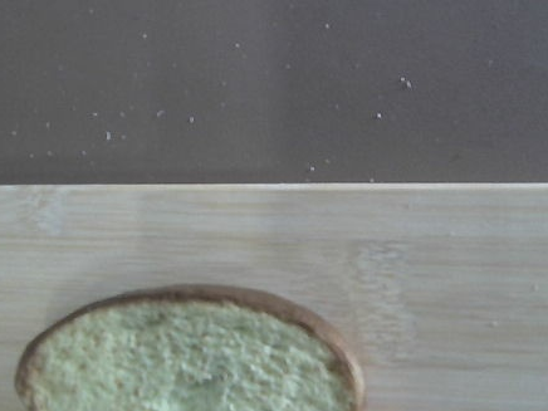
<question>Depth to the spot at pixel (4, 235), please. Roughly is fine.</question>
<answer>About 205 mm.</answer>
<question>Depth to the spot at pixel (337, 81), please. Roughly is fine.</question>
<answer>About 194 mm.</answer>
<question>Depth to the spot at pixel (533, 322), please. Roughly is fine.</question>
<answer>About 170 mm.</answer>
